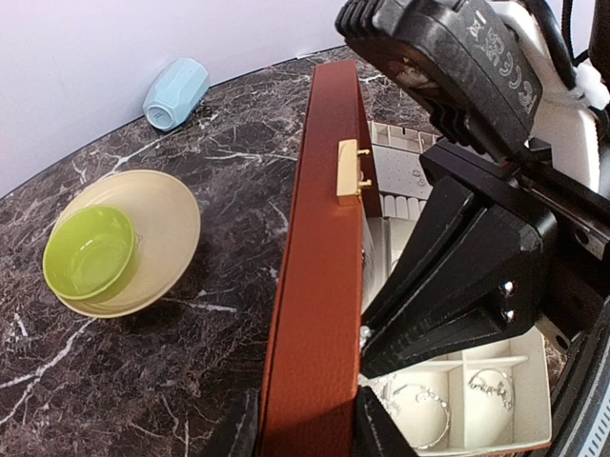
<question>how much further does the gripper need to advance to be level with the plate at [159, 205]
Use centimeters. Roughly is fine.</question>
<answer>29 centimetres or so.</answer>
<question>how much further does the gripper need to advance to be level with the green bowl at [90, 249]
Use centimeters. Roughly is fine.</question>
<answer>22 centimetres or so.</answer>
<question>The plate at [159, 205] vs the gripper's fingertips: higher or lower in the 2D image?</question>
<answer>The plate at [159, 205] is higher in the 2D image.</answer>
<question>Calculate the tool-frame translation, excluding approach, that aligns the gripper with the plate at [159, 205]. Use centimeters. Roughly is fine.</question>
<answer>The in-plane displacement from the gripper axis to the plate at [159, 205] amounts to 17 centimetres left and 4 centimetres down.</answer>
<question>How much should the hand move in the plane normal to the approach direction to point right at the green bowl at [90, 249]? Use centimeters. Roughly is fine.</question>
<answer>It's 24 centimetres left and 7 centimetres down in the gripper's frame.</answer>
